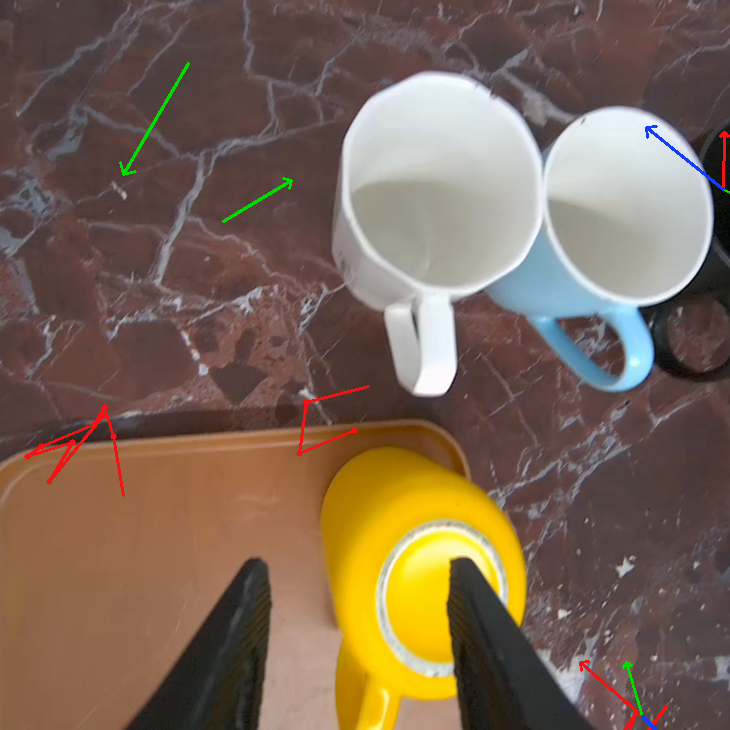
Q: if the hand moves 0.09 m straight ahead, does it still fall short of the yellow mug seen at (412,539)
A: No
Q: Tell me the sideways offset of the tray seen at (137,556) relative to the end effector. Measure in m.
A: It's 0.120 m left.
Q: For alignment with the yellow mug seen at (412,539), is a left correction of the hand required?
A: No
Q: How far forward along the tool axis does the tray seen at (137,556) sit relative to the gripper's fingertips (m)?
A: 0.107 m more.
